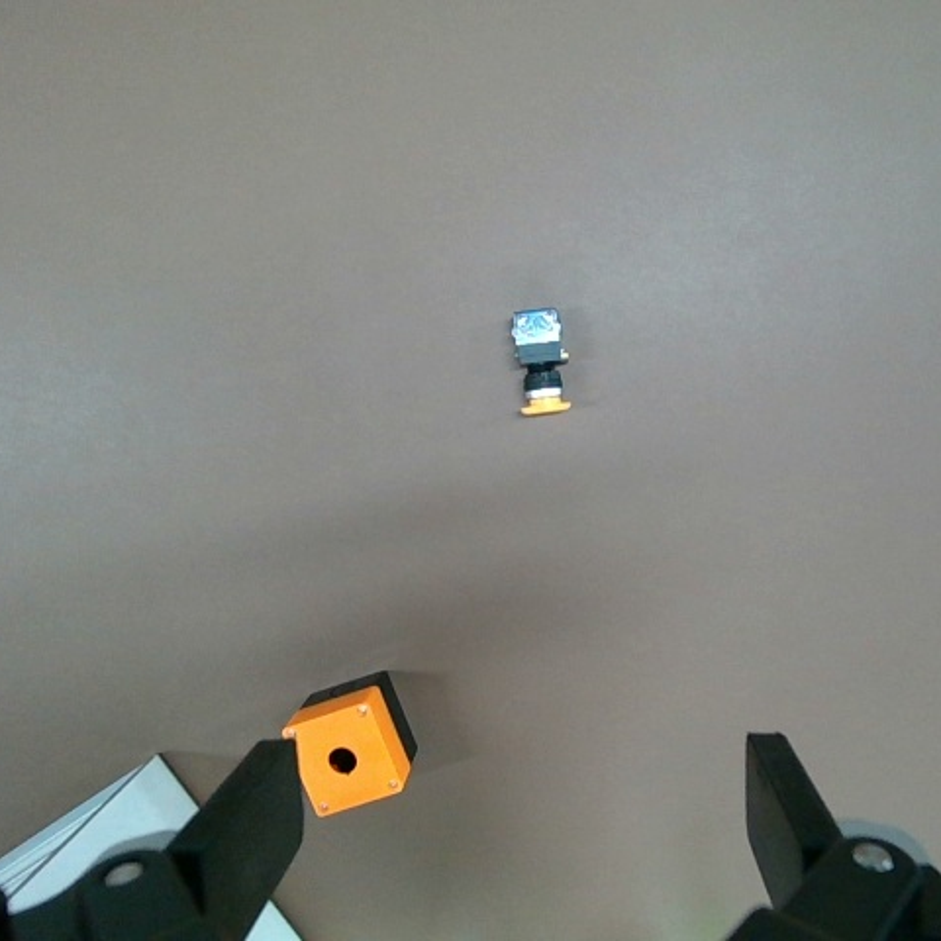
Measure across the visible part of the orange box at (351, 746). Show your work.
Physical size ≈ 9.4 cm
Edges: (330, 689), (373, 801)
Size in pixels = √((373 - 330)² + (801 - 689)²) = 120 px
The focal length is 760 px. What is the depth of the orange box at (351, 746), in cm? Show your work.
Depth = focal length × physical size / size in pixels = 760 × 9.4 / 120 = 59.5 cm
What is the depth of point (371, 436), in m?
0.60
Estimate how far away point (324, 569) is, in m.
0.62
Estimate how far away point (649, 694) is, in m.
0.64
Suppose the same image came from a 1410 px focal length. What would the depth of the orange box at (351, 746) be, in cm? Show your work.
Depth = focal length × physical size / size in pixels = 1410 × 9.4 / 120 = 110.5 cm
